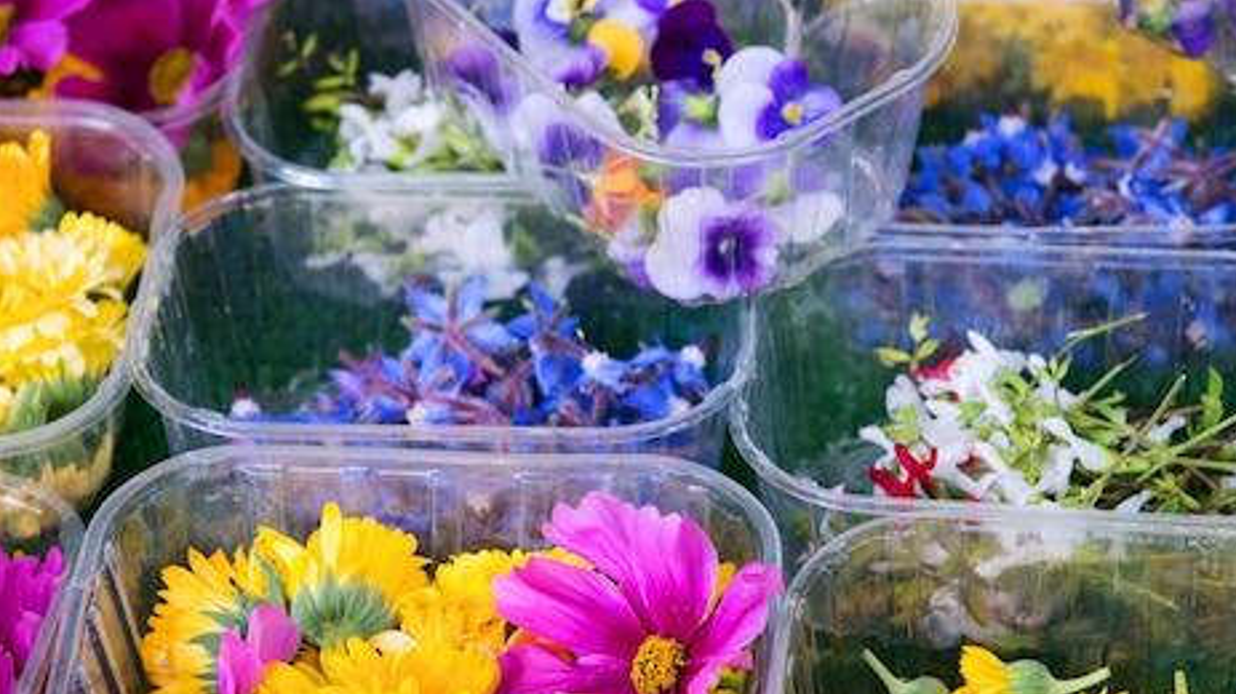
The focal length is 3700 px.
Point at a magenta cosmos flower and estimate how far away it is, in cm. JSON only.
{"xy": [631, 617], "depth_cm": 72.8}
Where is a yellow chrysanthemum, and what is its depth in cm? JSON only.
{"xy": [38, 302], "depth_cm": 83.2}
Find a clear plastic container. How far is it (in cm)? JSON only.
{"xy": [1037, 316], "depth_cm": 84.1}
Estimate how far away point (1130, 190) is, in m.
0.87
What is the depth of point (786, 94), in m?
0.82
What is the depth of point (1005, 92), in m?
0.92
